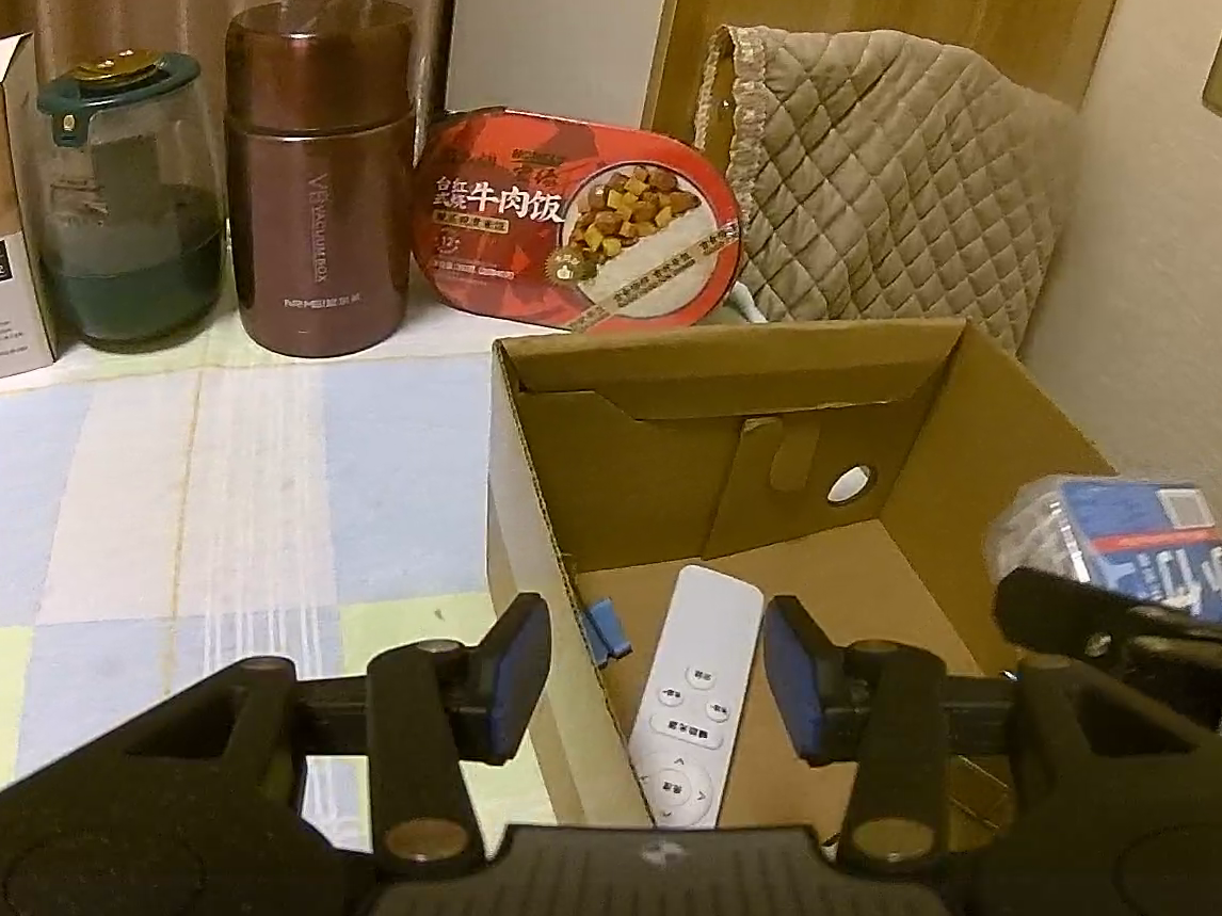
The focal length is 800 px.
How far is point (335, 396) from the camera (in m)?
0.415
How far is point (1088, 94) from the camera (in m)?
0.729
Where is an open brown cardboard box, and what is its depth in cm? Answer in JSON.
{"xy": [1003, 424], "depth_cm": 32.4}
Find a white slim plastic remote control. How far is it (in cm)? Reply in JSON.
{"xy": [696, 696], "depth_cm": 29.3}
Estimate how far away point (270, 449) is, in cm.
37.4
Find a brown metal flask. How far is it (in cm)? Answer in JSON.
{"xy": [321, 179], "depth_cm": 38.1}
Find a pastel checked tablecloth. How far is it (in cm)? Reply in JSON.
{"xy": [97, 510], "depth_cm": 31.7}
